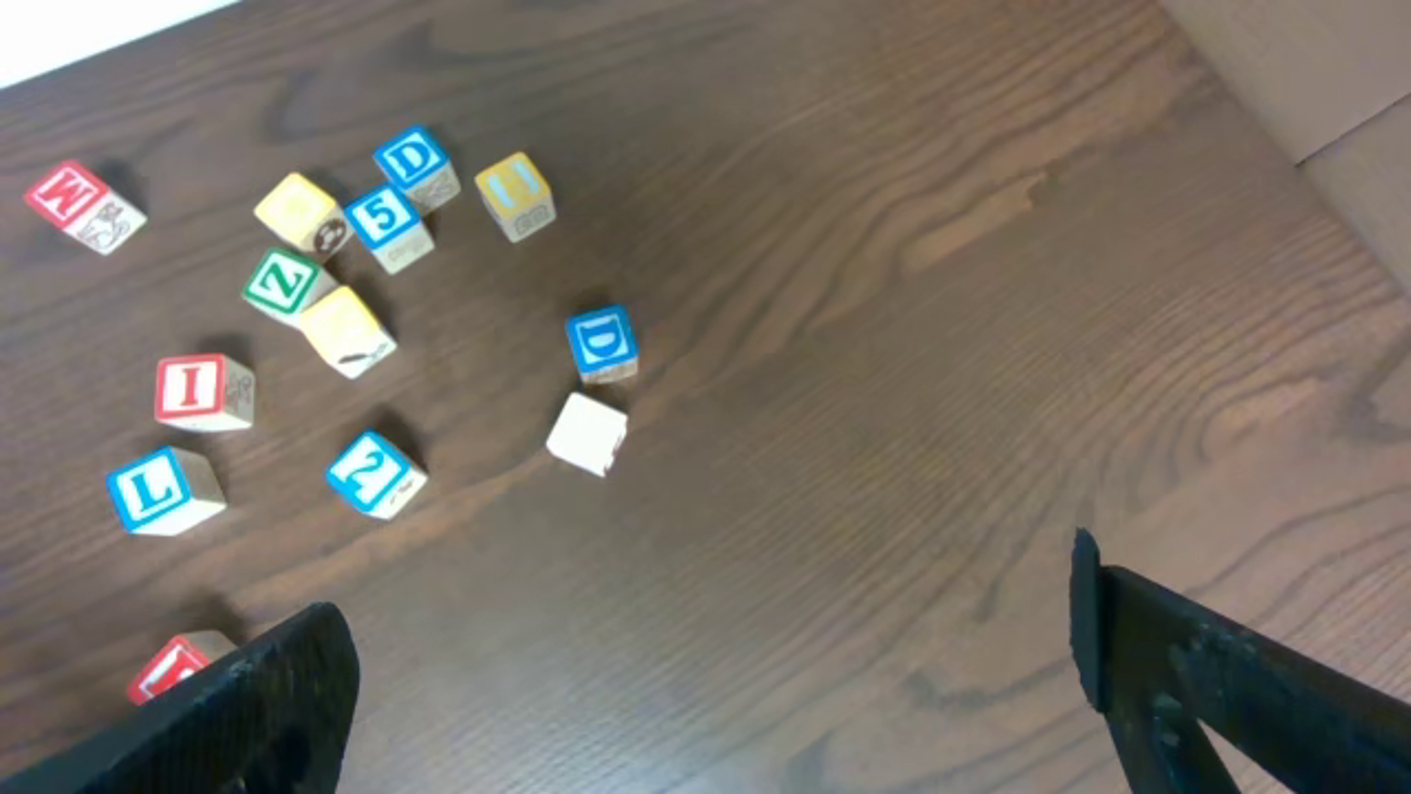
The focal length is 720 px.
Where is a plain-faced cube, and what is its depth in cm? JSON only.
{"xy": [589, 431], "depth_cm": 35.7}
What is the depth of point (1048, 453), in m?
0.404
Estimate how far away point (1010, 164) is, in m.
0.454
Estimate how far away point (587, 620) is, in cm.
36.4
